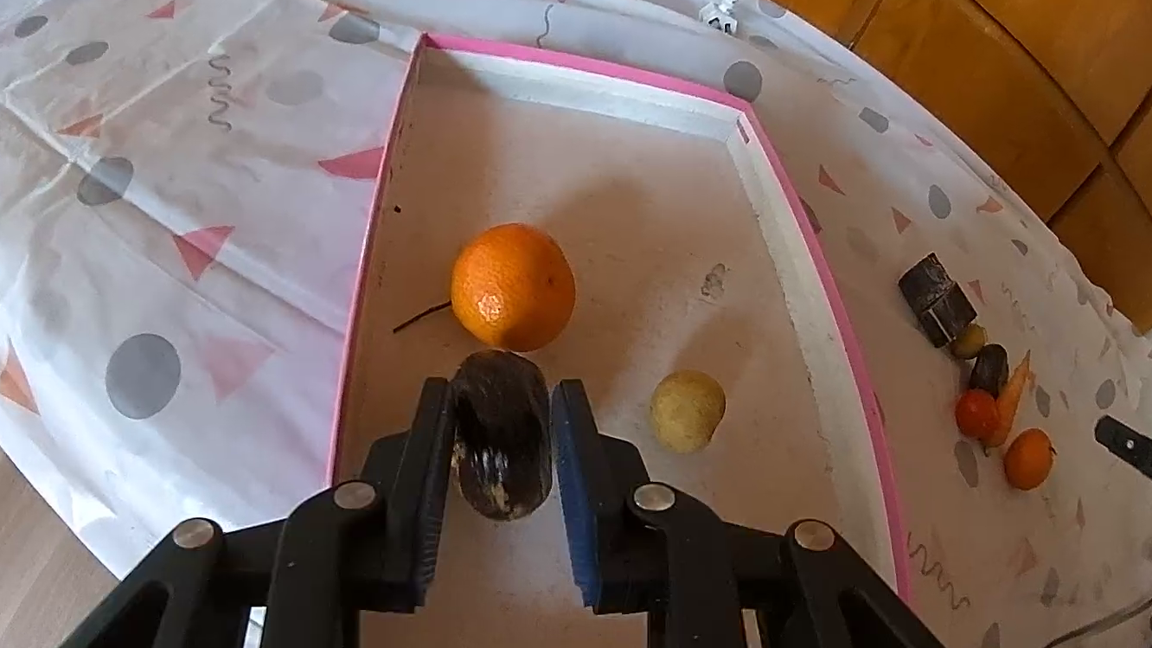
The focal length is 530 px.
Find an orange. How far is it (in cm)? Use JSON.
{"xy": [512, 285], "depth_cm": 15.3}
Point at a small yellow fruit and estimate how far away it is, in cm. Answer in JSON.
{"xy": [688, 409], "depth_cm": 15.2}
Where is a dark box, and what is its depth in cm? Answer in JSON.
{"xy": [934, 301], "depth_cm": 23.3}
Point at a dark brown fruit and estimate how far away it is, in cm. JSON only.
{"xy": [502, 435], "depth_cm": 11.7}
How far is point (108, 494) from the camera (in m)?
0.13
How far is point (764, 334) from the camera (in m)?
0.20
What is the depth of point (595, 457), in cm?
8.5
